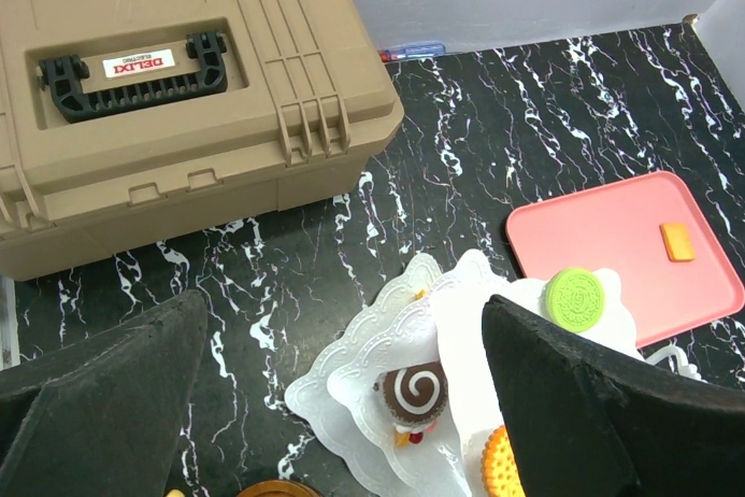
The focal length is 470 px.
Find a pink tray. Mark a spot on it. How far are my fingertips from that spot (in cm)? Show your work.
Where the fingertips would meet: at (342, 298), depth: about 14.9 cm
Pink tray: at (590, 228), depth: about 64.7 cm
Ahead = object depth - fingertip depth = 64.7 - 14.9 = 49.8 cm
Right of the fingertips: about 34.0 cm
Down from the fingertips: about -3.8 cm
Total distance = sqrt(ahead^2 + right^2 + down^2) = sqrt(49.8^2 + 34.0^2 + (-3.8)^2) = 60.4 cm
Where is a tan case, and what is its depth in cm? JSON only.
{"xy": [40, 193], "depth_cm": 36.0}
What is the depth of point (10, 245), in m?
0.382
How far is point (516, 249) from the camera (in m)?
0.617
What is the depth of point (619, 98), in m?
0.740
